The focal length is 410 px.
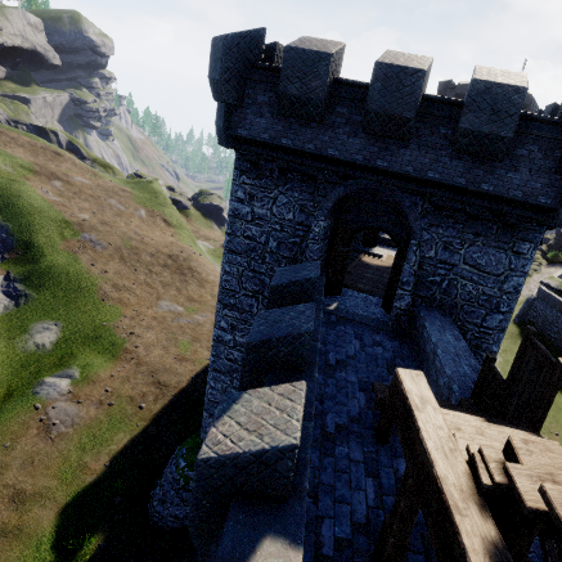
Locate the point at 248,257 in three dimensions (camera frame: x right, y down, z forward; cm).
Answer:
(-105, -84, 1460)

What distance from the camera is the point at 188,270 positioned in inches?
1459

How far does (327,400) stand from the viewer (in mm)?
9297

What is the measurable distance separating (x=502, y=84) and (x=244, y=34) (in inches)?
285

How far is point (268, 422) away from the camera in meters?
5.71

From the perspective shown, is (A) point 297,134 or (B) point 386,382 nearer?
(B) point 386,382

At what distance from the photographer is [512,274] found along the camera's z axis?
37.4 feet

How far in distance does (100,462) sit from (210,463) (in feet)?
56.3

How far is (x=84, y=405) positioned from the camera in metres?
22.8

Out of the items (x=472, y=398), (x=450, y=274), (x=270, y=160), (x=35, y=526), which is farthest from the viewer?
(x=35, y=526)

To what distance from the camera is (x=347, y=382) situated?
10.1 meters

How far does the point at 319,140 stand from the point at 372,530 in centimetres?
974

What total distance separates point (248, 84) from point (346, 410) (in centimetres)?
963

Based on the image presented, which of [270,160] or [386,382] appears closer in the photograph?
[386,382]

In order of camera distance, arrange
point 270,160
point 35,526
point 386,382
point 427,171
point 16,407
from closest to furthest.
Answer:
point 386,382, point 427,171, point 270,160, point 35,526, point 16,407

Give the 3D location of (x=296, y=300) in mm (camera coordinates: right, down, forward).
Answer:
(464, 496, 11039)

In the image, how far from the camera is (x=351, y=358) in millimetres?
11142

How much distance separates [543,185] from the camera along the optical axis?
10020 millimetres

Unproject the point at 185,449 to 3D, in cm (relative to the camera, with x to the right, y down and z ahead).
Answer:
(-373, 678, 1755)

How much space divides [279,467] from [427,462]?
2.79 metres

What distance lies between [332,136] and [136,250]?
29.0 m

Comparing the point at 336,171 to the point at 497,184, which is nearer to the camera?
the point at 497,184

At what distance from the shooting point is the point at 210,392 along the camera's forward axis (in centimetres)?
1712
